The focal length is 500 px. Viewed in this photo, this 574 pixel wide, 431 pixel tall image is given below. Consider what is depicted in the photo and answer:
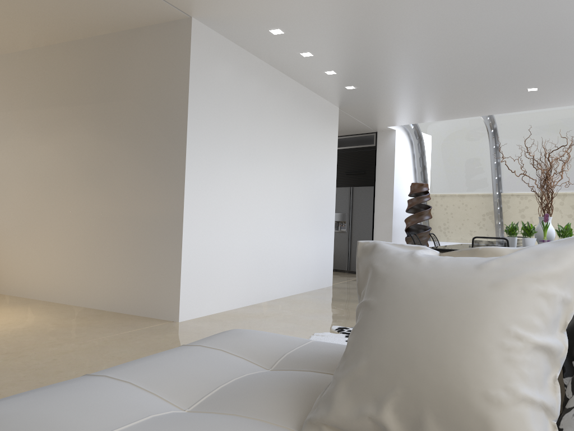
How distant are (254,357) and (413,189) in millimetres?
7785

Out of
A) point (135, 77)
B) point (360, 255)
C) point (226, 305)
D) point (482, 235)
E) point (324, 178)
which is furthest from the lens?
point (482, 235)

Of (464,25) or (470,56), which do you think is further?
(470,56)

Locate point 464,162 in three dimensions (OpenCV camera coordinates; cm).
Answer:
(355, -106, 990)

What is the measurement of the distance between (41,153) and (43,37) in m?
1.27

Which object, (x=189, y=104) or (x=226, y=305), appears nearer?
(x=189, y=104)

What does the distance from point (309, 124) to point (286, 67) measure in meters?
1.19

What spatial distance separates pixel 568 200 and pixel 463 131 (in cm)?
226

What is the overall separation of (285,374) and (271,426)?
0.39m

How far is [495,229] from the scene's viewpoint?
9.76m

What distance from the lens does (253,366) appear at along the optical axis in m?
1.74

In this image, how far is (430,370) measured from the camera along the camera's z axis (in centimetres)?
96

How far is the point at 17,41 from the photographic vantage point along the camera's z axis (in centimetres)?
561

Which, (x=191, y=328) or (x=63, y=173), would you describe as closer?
(x=191, y=328)

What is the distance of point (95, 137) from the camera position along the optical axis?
17.4 ft

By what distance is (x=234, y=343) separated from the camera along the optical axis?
1.91 meters

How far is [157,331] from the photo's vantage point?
4.27m

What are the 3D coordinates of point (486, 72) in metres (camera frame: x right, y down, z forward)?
(2.42, -1.74, 6.03)

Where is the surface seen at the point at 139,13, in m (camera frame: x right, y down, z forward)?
(-1.40, -1.91, 4.72)

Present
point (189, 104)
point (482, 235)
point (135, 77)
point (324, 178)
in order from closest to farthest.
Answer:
point (189, 104) → point (135, 77) → point (324, 178) → point (482, 235)

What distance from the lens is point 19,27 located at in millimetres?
5190

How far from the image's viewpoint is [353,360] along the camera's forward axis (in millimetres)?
1100

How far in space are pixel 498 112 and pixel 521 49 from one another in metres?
2.93
